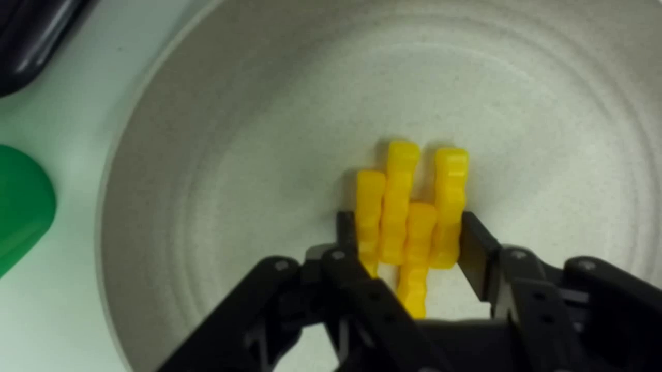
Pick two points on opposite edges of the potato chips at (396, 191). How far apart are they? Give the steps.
Physical span ≈ 5.3 cm
Edges: (385, 263), (405, 141)
Span in the image = √((405 − 385)² + (263 − 141)²) = 124 px
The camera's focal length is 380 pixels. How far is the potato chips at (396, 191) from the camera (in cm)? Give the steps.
Distance from the camera = focal length × physical span / span in the image = 380 × 5.3 / 124 = 16.2 cm
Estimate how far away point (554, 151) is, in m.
0.160
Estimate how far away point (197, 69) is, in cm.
13.7
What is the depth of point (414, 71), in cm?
15.4
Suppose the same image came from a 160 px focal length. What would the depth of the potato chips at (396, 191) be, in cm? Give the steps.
Distance from the camera = focal length × physical span / span in the image = 160 × 5.3 / 124 = 6.8 cm
